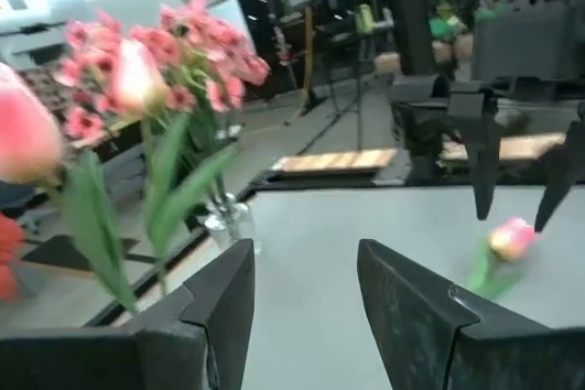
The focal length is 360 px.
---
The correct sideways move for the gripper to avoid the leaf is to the right.
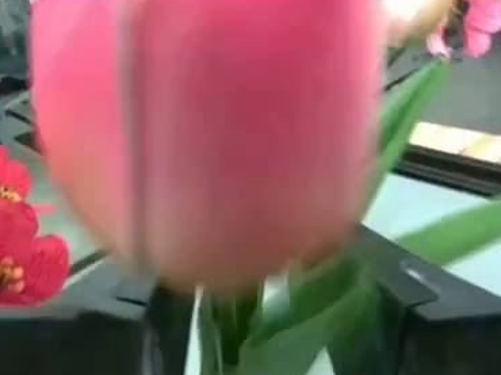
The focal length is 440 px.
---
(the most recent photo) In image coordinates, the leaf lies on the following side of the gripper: right.
